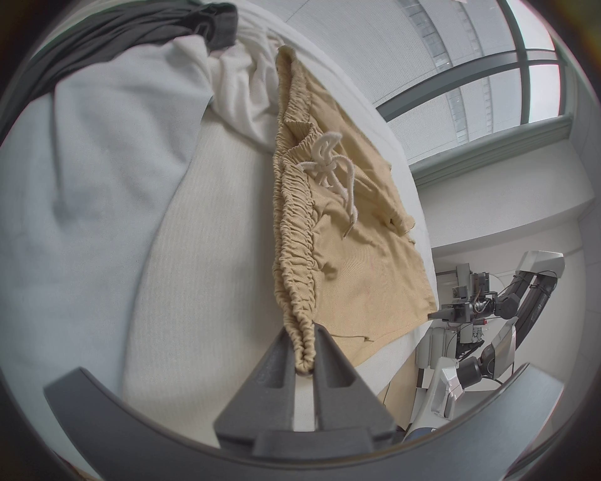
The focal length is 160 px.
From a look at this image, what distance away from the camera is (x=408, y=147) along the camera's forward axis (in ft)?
4.246

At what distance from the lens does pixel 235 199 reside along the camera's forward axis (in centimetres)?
12.0

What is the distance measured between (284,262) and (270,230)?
0.174 ft

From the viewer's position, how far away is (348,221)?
6.42 inches

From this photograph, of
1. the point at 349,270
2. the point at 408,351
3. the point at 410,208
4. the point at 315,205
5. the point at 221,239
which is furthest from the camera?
the point at 410,208

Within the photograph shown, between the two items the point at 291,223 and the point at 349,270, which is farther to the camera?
the point at 349,270

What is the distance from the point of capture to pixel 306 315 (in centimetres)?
7.6

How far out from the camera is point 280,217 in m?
0.105

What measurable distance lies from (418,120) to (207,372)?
181.2 cm

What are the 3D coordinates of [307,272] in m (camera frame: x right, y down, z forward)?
(0.005, 0.020, 0.099)

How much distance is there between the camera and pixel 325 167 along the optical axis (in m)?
0.133

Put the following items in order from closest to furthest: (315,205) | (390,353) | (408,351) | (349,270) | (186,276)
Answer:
1. (186,276)
2. (315,205)
3. (349,270)
4. (390,353)
5. (408,351)

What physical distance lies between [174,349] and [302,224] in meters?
0.112

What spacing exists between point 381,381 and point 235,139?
40.3cm

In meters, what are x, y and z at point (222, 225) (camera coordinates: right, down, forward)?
(-0.055, -0.011, 0.109)

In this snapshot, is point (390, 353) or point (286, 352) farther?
point (390, 353)

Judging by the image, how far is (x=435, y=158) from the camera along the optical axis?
124.7 cm

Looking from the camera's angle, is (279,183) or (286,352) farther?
(279,183)

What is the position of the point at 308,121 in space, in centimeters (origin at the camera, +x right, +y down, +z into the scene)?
(0.9, -11.3, 13.2)

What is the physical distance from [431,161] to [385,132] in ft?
3.493

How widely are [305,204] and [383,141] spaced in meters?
0.697

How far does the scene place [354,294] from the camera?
169 millimetres

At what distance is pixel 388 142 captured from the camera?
2.156 ft
